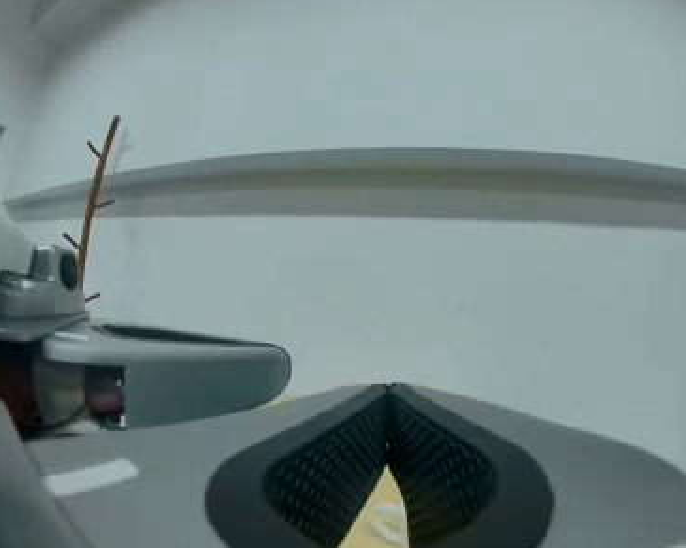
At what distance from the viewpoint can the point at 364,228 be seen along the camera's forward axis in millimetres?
861

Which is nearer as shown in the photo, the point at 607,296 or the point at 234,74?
the point at 607,296

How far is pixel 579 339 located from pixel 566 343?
0.04 meters

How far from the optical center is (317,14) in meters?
0.83

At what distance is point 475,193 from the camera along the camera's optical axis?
0.77m

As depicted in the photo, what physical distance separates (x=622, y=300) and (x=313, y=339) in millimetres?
963

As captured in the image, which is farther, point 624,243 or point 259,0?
point 259,0

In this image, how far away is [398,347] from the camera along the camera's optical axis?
804 mm

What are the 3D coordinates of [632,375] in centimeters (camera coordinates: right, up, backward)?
(85.8, -34.2, -58.9)

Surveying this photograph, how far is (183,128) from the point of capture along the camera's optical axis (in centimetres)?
93.1

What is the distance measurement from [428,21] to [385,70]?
0.891 ft

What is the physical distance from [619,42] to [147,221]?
6.481ft

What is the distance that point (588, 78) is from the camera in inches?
21.64

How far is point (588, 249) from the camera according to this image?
66.2 cm

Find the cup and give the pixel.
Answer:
[383, 524]

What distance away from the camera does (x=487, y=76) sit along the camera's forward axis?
25.32 inches

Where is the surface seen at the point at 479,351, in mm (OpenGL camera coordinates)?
(378, -226, -738)
